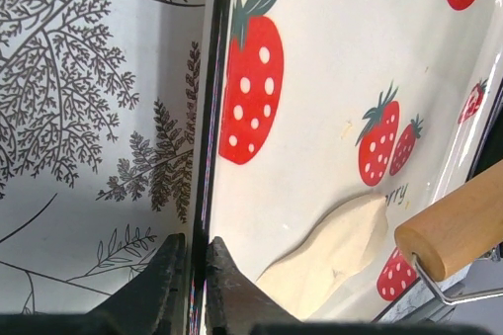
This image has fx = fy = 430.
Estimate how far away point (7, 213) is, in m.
0.11
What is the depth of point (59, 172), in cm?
11.2
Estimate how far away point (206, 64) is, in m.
0.13
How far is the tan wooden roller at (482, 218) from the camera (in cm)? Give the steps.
Actual size ~ 3.7 cm
Opposite edges: (461, 186), (499, 242)
Apparent size = sqrt((499 - 461)**2 + (242 - 186)**2) = 68 px
Distance = focal length * actual size / apparent size = 430 * 3.7 / 68 = 23.4 cm
